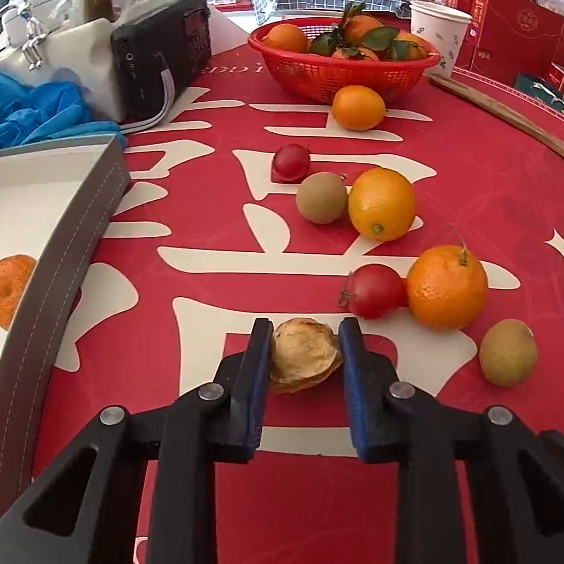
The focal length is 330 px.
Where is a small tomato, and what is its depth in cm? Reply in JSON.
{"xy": [371, 291], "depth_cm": 12.3}
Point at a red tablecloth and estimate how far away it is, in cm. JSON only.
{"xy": [527, 212], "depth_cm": 18.0}
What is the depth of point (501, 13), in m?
0.857
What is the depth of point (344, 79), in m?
0.212
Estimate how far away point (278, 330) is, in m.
0.110
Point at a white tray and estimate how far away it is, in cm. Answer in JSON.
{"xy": [60, 256], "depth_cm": 11.9}
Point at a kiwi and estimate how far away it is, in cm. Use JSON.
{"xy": [507, 353], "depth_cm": 10.0}
